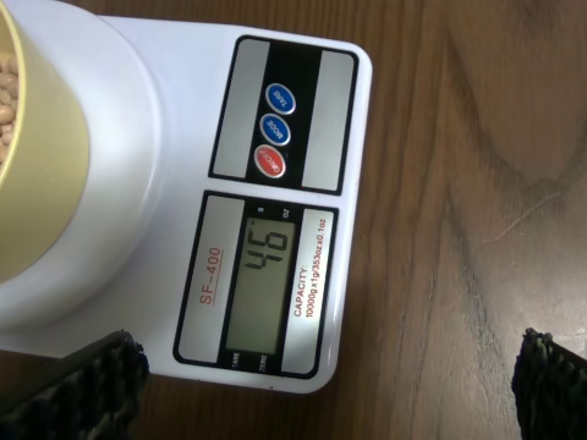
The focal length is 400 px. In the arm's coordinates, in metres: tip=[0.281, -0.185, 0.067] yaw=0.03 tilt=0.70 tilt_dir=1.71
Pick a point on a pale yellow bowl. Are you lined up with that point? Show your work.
Pale yellow bowl: pixel (27, 209)
Where the gripper would land if lowered straight down: (346, 342)
Gap right in the picture ~ -0.090 m
Gap up in the picture ~ 0.040 m
Picture right, in the arm's axes = (cos(yaw), sin(yaw)) = (cos(0.03), sin(0.03)) = (1.000, 0.030)
Picture up, in the arm's axes = (-sin(yaw), cos(yaw)) = (-0.030, 1.000)
Move = gap right * picture right + gap up * picture up = -0.090 * (1.000, 0.030) + 0.040 * (-0.030, 1.000) = (-0.091, 0.037) m
New position = tip + move = (0.281, -0.185) + (-0.091, 0.037) = (0.190, -0.148) m
Length of the move = sqrt((-0.091)**2 + 0.037**2) = 0.098 m
Lined up (within 0.02 m)? 0.098 >= 0.02, so no
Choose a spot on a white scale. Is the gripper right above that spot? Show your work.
White scale: pixel (203, 245)
Where the gripper would land if lowered straight down: (346, 342)
Gap right in the picture ~ -0.056 m
Gap up in the picture ~ 0.038 m
Picture right, in the arm's axes = (cos(yaw), sin(yaw)) = (cos(0.03), sin(0.03)) = (1.000, 0.030)
Picture up, in the arm's axes = (-sin(yaw), cos(yaw)) = (-0.030, 1.000)
Move = gap right * picture right + gap up * picture up = -0.056 * (1.000, 0.030) + 0.038 * (-0.030, 1.000) = (-0.057, 0.036) m
New position = tip + move = (0.281, -0.185) + (-0.057, 0.036) = (0.224, -0.149) m
Length of the move = sqrt((-0.057)**2 + 0.036**2) = 0.067 m
Lined up (within 0.02 m)? 0.067 >= 0.02, so no
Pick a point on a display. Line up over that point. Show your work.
Display: pixel (265, 251)
Where the gripper would land if lowered straight down: (346, 342)
Gap right in the picture ~ -0.032 m
Gap up in the picture ~ 0.036 m
Picture right, in the arm's axes = (cos(yaw), sin(yaw)) = (cos(0.03), sin(0.03)) = (1.000, 0.030)
Picture up, in the arm's axes = (-sin(yaw), cos(yaw)) = (-0.030, 1.000)
Move = gap right * picture right + gap up * picture up = -0.032 * (1.000, 0.030) + 0.036 * (-0.030, 1.000) = (-0.033, 0.035) m
New position = tip + move = (0.281, -0.185) + (-0.033, 0.035) = (0.248, -0.150) m
Length of the move = sqrt((-0.033)**2 + 0.035**2) = 0.048 m
Lined up before the move (within 0.02 m)? 0.048 >= 0.02, so no
